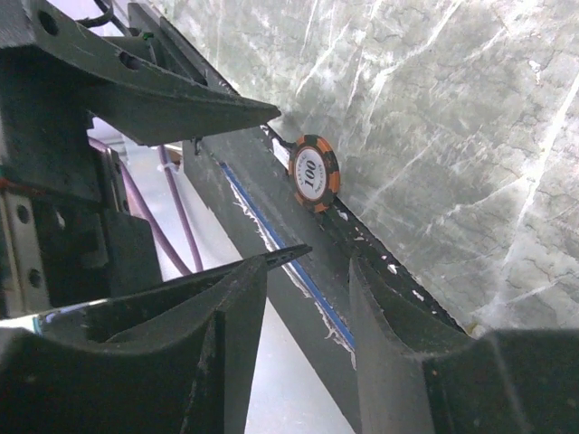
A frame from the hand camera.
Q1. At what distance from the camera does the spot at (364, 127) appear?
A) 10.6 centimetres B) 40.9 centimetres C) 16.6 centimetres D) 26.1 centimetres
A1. C

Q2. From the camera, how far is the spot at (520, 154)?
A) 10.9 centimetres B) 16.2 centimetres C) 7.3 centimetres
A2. A

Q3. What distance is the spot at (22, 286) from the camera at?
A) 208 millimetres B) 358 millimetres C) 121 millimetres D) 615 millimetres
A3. C

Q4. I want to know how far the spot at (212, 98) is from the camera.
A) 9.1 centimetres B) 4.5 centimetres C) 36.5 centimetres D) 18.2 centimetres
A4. D

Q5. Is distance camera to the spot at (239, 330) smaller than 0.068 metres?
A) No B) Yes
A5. A

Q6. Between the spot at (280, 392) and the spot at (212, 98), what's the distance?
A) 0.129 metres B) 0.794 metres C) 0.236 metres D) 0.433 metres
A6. C

